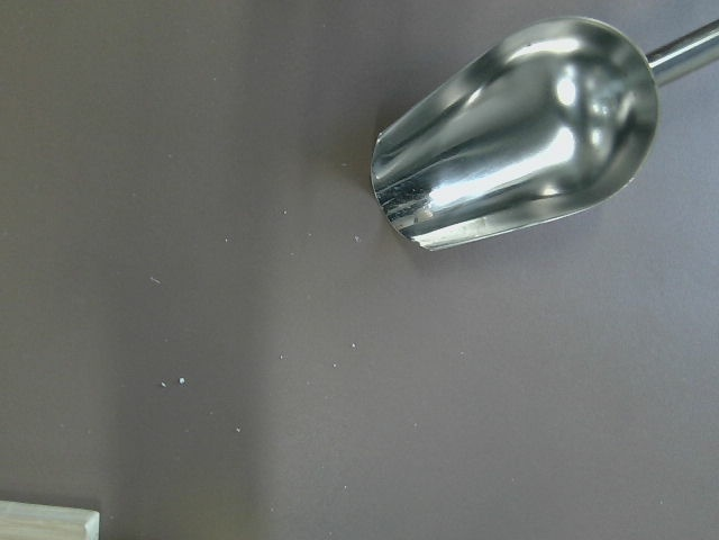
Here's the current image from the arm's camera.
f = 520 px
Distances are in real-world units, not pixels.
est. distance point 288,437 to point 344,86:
8 inches.
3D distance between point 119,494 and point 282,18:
12 inches.
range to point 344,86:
12 inches.
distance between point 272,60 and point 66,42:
4 inches.
